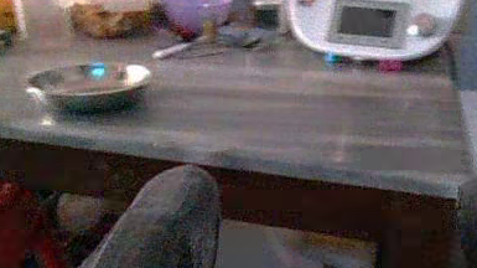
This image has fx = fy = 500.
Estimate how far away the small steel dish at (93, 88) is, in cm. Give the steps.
True size ≈ 12.5 cm
Edge pixels: (27, 88), (144, 88)
Apparent size = 144 - 27 = 117 px
Distance = focal length * true size / apparent size = 500 * 12.5 / 117 = 53.4 cm
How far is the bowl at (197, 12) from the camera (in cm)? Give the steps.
True size ≈ 11.4 cm
Edge pixels: (165, 12), (228, 12)
Apparent size = 228 - 165 = 63 px
Distance = focal length * true size / apparent size = 500 * 11.4 / 63 = 90.5 cm
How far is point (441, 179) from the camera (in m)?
0.432
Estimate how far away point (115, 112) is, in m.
0.539
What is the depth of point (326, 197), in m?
0.457
